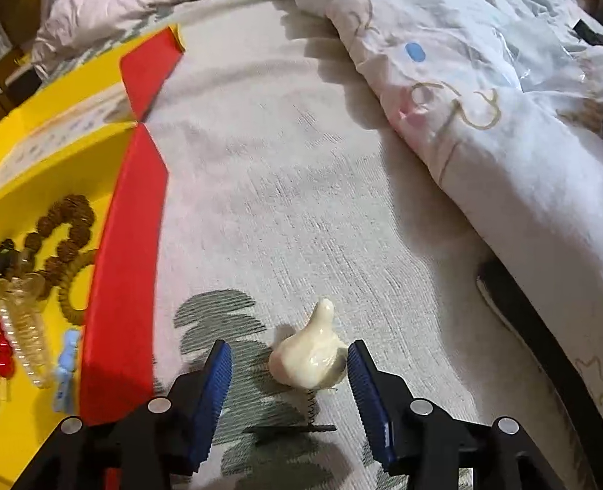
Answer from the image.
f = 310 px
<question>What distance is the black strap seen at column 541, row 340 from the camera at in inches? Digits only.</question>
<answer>5.8</answer>
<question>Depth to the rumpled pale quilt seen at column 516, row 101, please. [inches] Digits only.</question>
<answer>6.0</answer>
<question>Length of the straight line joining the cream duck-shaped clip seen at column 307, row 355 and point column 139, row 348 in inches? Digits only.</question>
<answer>3.5</answer>
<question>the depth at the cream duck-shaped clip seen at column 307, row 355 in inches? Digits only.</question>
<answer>4.7</answer>
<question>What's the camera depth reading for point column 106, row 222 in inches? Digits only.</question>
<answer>5.4</answer>
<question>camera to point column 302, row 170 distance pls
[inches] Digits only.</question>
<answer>8.5</answer>
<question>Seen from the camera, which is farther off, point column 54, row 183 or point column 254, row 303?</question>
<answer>point column 54, row 183</answer>
